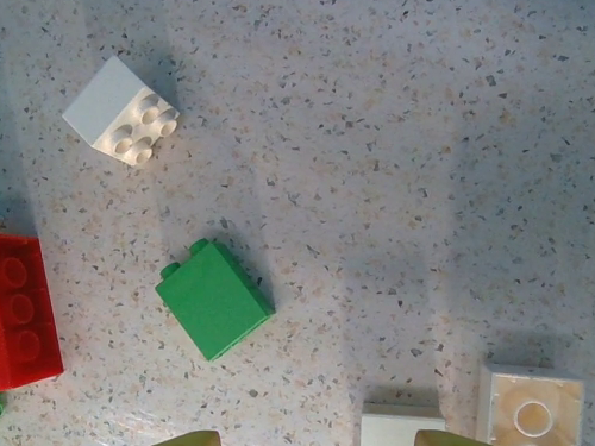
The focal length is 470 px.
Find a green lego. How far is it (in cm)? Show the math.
Position in the image: (208, 294)
Edges: (184, 263), (243, 337)
Span in the image = sqrt((243 - 184)^2 + (337 - 263)^2) = 95 px
Real span ≈ 3.8 cm
Distance = focal length * real span / span in the image = 470 * 3.8 / 95 = 18.8 cm
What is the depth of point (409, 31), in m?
0.190
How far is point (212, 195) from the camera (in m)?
0.202
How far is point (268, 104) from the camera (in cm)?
19.8
